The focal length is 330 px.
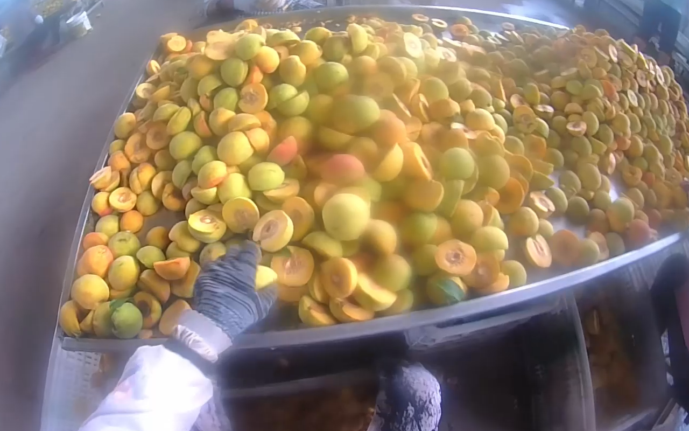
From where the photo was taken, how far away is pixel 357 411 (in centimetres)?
59.8

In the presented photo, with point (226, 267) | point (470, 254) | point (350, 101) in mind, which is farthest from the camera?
point (350, 101)

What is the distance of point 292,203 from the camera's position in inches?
19.99

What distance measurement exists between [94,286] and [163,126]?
37.2 cm

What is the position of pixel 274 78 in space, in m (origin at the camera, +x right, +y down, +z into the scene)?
(-0.133, -0.272, 0.606)

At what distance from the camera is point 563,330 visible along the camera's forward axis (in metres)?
0.682

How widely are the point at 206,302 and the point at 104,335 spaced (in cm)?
24.1

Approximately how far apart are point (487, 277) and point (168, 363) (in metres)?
0.452

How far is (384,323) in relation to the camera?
44.5cm

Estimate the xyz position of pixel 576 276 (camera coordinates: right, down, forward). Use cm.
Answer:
(42.6, 10.2, 48.9)

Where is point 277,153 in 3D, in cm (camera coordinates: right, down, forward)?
(-11.2, -10.6, 55.3)

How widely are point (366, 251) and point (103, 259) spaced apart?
44.8 cm

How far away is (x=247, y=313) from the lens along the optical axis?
36.6 centimetres

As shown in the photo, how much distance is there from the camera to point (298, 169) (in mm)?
569

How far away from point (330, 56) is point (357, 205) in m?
0.355

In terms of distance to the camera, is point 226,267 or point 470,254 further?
point 470,254

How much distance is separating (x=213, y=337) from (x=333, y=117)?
0.430m

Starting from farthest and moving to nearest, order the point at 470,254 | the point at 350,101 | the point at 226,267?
the point at 350,101, the point at 470,254, the point at 226,267

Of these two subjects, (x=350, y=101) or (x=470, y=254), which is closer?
(x=470, y=254)

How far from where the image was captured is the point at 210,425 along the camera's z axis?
39.0 centimetres

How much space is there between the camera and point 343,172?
1.728 ft

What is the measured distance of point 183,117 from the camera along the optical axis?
0.574m

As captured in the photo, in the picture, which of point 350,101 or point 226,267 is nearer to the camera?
point 226,267
